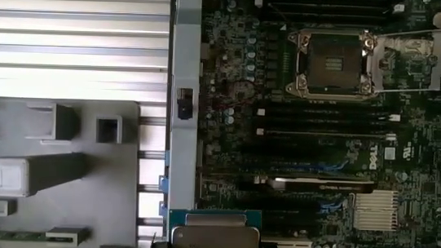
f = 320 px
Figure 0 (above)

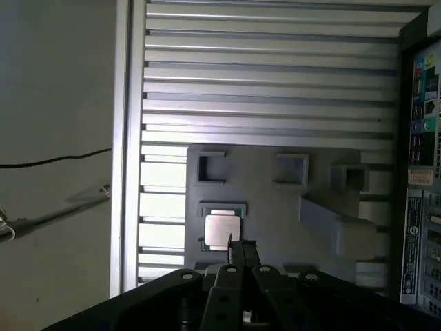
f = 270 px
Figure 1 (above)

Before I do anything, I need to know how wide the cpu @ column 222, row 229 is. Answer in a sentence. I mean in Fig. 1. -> The physical width of the cpu @ column 222, row 229 comes out to 4.4 cm.
